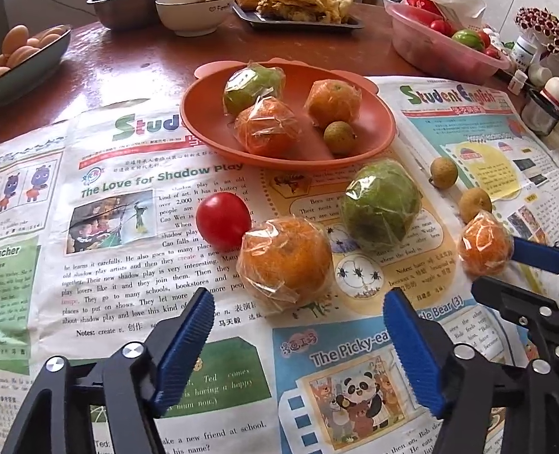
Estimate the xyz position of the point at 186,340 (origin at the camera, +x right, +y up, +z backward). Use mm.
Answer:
(-31, -37, -87)

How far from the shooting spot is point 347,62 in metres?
0.313

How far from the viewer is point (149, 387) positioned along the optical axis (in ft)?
0.211

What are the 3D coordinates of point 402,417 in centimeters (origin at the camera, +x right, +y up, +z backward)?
(5.8, -9.2, -10.9)

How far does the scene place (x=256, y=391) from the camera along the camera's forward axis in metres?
0.115

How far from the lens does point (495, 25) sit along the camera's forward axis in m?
0.550

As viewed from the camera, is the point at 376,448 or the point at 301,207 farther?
the point at 301,207

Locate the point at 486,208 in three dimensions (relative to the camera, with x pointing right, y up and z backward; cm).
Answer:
(14.2, 1.3, -16.4)

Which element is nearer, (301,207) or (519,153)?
(301,207)

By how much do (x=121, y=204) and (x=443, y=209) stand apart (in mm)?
218

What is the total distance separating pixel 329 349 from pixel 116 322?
0.106m

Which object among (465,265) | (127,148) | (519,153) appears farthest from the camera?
(519,153)

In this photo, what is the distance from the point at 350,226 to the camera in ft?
0.493

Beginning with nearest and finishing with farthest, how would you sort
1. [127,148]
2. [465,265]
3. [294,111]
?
[465,265] → [127,148] → [294,111]

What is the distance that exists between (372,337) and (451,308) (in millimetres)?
55

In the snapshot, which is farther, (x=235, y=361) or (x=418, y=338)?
(x=235, y=361)

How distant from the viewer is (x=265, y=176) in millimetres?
185

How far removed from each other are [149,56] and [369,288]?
351mm

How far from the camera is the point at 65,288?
0.420ft

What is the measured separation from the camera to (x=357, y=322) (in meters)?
0.137

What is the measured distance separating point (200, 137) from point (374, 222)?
109 mm

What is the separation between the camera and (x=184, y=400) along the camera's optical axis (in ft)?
0.355

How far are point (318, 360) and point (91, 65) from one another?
0.411 metres
